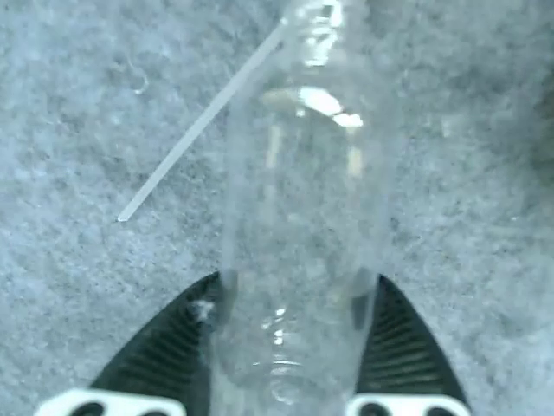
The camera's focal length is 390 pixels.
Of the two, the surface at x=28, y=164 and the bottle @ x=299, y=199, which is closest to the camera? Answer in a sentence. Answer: Depth-wise, of the surface at x=28, y=164 and the bottle @ x=299, y=199, the nearer is the bottle @ x=299, y=199.
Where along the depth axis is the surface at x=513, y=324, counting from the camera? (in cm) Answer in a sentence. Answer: The range from the camera to the surface at x=513, y=324 is 11.8 cm.
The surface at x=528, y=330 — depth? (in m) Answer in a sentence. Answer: In this image, the depth of the surface at x=528, y=330 is roughly 0.118 m.
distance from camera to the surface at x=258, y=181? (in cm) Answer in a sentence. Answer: From where the picture was taken, the surface at x=258, y=181 is about 11.3 cm away.
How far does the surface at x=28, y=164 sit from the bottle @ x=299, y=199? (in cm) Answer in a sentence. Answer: The distance of the bottle @ x=299, y=199 from the surface at x=28, y=164 is about 9.5 cm.
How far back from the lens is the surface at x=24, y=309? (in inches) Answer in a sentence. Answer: The z-distance from the camera to the surface at x=24, y=309 is 5.7 in.
